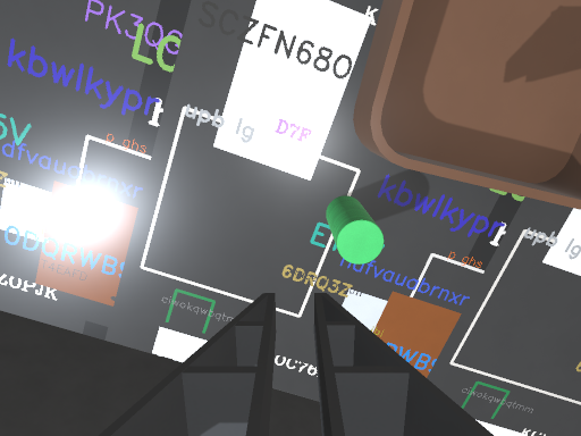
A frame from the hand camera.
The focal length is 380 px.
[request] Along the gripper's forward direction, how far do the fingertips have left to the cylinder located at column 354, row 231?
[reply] 6.5 inches.
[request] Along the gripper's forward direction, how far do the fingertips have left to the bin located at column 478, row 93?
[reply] 9.6 inches.
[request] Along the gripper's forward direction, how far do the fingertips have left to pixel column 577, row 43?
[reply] 9.7 inches.
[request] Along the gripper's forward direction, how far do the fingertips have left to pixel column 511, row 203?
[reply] 9.8 inches.
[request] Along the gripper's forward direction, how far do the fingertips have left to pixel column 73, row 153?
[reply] 9.4 inches.
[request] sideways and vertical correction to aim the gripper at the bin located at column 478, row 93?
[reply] 6.3 inches right, then 2.8 inches up.
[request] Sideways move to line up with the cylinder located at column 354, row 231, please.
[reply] 1.8 inches right.
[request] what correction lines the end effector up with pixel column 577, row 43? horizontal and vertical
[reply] 9.3 inches right, then 4.4 inches up.
